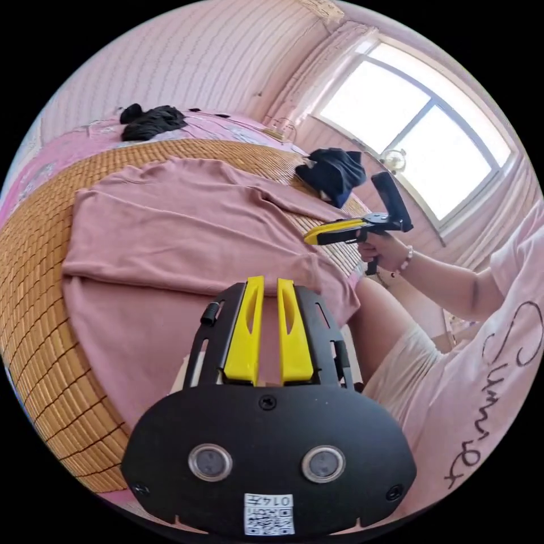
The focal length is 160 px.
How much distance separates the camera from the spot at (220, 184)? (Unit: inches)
15.7 inches
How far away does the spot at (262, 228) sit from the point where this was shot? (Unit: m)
0.375 metres
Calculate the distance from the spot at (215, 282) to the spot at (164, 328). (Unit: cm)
10.8 centimetres
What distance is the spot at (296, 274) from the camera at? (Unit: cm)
34.4 centimetres
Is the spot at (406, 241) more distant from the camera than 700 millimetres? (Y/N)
Y
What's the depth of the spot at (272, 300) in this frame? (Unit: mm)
288 millimetres
